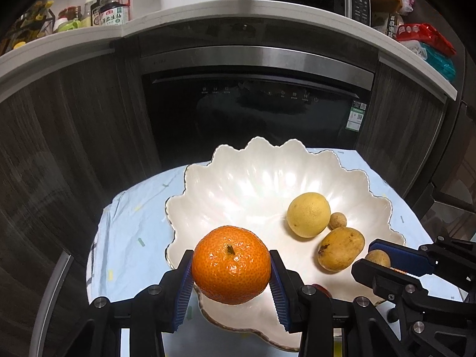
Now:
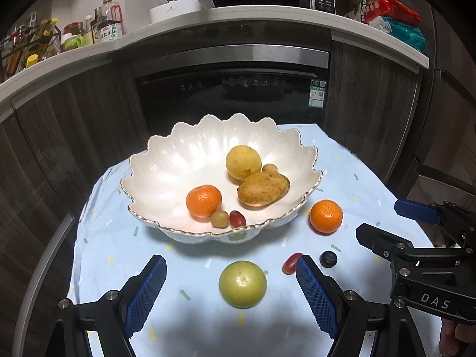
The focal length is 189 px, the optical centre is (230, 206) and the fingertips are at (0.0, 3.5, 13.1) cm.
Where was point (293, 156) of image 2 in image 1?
[360, 204]
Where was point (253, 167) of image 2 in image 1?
[323, 220]
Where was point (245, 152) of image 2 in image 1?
[315, 202]
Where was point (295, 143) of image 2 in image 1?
[362, 187]
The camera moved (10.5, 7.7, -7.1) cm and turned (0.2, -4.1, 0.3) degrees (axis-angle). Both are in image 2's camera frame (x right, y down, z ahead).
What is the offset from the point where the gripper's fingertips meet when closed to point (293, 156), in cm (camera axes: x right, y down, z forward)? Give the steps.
Same point in image 1: (360, 204)
Lens distortion: too large to triangulate
Depth by eye ≈ 28.8 cm
Right of the camera ≈ 10.3 cm
Down from the camera ≈ -8.0 cm
From the fingertips = (right, down, depth) - fingertips = (10.3, -8.0, 28.8) - (0.0, 3.5, 13.1) = (10.3, -11.5, 15.7) cm
Between the fingers? no
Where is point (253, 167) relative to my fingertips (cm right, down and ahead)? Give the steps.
Same point in image 1: (323, 220)
Lens distortion: too large to triangulate
Depth by eye ≈ 26.4 cm
Right of the camera ≈ 3.2 cm
Down from the camera ≈ -5.6 cm
From the fingertips = (right, down, depth) - fingertips = (3.2, -5.6, 26.4) - (0.0, 3.5, 13.1) = (3.2, -9.1, 13.3) cm
Between the fingers? no
